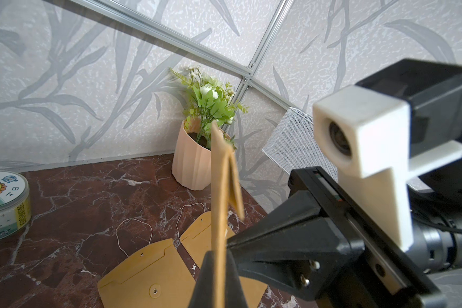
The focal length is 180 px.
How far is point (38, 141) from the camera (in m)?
0.446
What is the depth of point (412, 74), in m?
0.072
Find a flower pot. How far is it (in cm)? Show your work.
Location: (192, 156)
Endpoints: (190, 125), (191, 189)
Span in the image = √((191 − 190)² + (189 − 125)²) = 64 px
Actual span ≈ 21.2 cm
Distance from the camera = focal length × actual span / span in the image = 180 × 21.2 / 64 = 59.6 cm
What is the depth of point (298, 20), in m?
0.673
